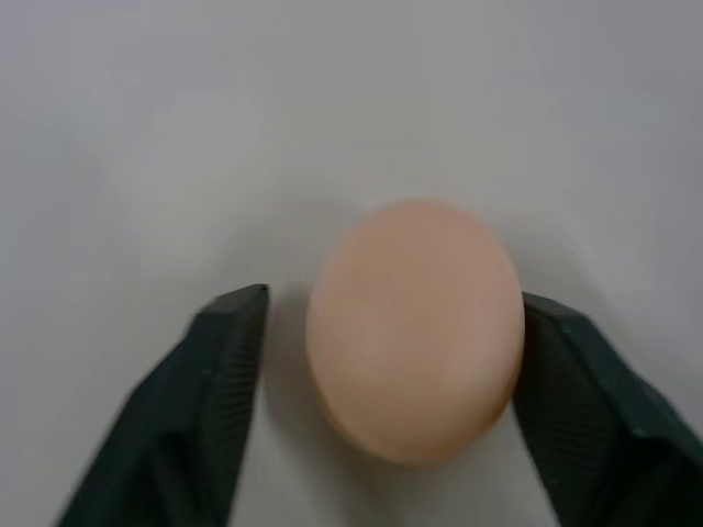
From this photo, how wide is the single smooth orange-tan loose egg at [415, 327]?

1.6 inches

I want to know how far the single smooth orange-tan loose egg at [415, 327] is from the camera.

3.0 inches

